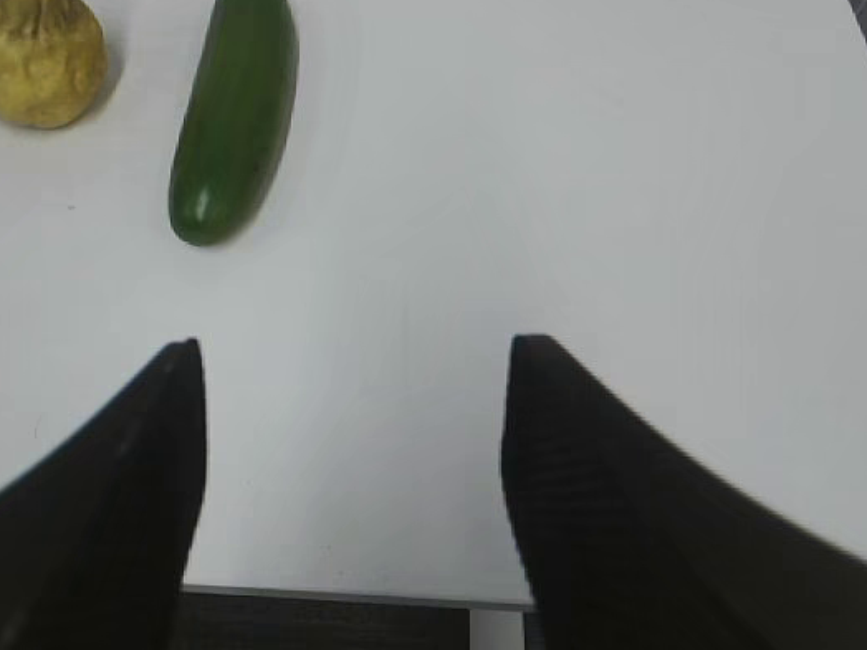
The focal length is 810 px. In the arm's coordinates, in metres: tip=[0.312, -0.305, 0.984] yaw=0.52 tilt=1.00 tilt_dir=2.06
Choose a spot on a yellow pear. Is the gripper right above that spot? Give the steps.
Yellow pear: pixel (30, 62)
Where the gripper would land: (317, 610)
Gap right in the image ≈ -0.141 m
Gap up in the image ≈ 0.234 m
Image right, in the arm's axes = (cos(yaw), sin(yaw)) = (cos(0.52), sin(0.52)) = (0.868, 0.497)
Image up, in the arm's axes = (-sin(yaw), cos(yaw)) = (-0.497, 0.868)
Move = gap right × image right + gap up × image up = -0.141 × (0.868, 0.497) + 0.234 × (-0.497, 0.868) = (-0.239, 0.133) m
Target = tip + move = (0.312, -0.305) + (-0.239, 0.133) = (0.073, -0.172) m
Distance to move = √((-0.239)² + 0.133²) = 0.274 m
Lined up (within 0.02 m)? 0.274 ≥ 0.02, so no
